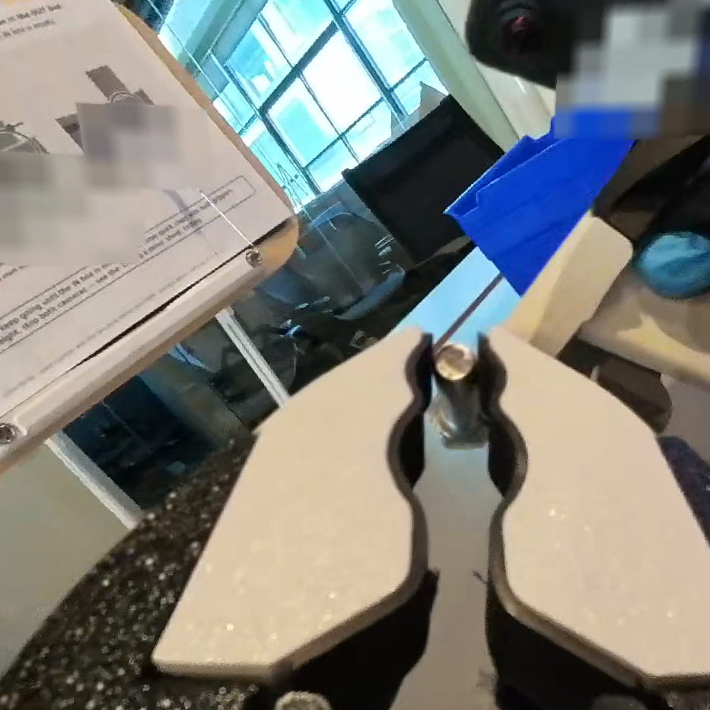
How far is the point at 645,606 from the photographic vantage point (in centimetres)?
6.4

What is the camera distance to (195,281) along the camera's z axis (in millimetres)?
458

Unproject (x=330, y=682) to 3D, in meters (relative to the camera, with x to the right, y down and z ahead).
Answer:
(-0.002, 0.036, 0.067)

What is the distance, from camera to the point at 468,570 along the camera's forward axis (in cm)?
25.5

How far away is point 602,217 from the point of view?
14.5 cm

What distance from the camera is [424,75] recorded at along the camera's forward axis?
486.6 centimetres

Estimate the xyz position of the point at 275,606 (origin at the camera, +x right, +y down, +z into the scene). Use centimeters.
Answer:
(-0.9, 2.9, 7.1)

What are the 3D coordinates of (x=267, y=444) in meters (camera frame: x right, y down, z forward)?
(-0.013, 0.014, 0.096)

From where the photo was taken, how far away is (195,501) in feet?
0.28

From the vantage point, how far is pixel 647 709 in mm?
56

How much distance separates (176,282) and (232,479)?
381 mm

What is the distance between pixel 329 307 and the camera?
3.84 m

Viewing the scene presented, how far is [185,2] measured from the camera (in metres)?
4.79
